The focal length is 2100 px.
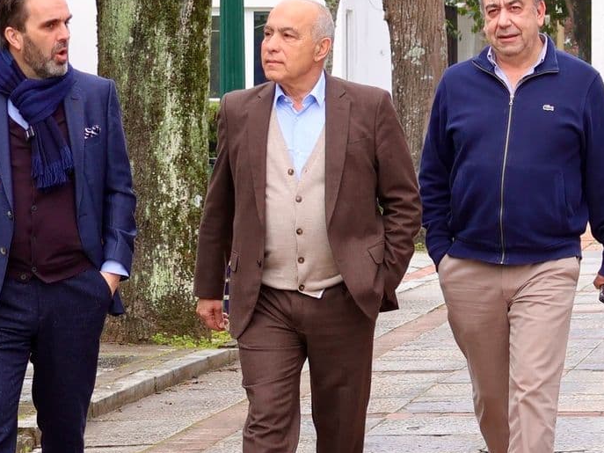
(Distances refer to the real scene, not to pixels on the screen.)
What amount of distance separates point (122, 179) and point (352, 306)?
0.78m

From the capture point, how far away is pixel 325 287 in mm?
6218

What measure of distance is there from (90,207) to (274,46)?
72 cm

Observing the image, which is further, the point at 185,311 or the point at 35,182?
the point at 185,311

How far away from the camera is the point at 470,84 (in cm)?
635

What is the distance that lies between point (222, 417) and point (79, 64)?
1934cm

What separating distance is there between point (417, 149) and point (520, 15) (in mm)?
17047

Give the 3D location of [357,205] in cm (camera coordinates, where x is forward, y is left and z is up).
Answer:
(625, -16, 6)

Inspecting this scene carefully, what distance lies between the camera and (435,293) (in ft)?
55.2

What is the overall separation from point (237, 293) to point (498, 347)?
806 millimetres

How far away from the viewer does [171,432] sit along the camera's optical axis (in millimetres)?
9952

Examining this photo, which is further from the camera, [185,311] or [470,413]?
[185,311]

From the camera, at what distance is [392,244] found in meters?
6.32

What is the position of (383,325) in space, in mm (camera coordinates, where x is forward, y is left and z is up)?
(14514, -564, -680)

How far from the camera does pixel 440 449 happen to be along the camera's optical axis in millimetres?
8940

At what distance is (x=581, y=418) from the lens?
9547mm

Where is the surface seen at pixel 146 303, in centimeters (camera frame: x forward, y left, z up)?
(1278, 93, -46)

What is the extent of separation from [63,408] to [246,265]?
2.21ft

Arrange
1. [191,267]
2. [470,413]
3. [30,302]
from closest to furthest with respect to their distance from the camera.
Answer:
[30,302], [470,413], [191,267]

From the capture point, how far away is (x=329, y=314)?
6242 mm

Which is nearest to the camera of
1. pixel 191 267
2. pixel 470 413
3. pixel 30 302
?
pixel 30 302

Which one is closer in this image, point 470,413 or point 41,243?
point 41,243

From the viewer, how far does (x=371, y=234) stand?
6.29 meters
